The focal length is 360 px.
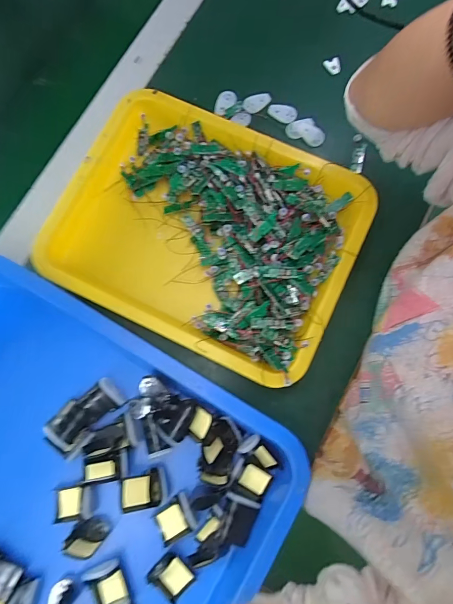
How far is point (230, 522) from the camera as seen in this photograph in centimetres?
34.9

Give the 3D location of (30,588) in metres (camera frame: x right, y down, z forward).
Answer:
(-0.192, 0.280, 0.351)

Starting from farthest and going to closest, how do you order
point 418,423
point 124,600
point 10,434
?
1. point 10,434
2. point 124,600
3. point 418,423

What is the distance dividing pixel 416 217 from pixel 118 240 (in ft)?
1.195

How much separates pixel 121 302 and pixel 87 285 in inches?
1.70

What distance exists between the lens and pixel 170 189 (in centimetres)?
43.4

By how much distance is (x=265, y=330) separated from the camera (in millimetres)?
384

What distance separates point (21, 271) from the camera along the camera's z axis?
1.275 ft

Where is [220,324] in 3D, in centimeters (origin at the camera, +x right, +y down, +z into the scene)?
(-0.7, 2.5, 40.0)

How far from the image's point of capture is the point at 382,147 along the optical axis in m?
0.331

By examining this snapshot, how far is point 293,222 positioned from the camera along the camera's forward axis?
1.358 ft

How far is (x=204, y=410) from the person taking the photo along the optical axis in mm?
372

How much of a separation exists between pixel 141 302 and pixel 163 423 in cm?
13.5

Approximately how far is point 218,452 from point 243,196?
0.915ft

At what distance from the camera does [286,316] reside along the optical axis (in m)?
0.388

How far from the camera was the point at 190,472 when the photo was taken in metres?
0.375

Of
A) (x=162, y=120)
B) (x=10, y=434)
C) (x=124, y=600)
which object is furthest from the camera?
(x=162, y=120)

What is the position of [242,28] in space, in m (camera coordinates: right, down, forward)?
(0.023, -0.404, 0.536)

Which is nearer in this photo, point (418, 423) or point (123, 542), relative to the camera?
point (418, 423)

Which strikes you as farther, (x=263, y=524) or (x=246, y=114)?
(x=246, y=114)

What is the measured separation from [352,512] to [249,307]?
0.210m

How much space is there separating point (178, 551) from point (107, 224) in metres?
0.357
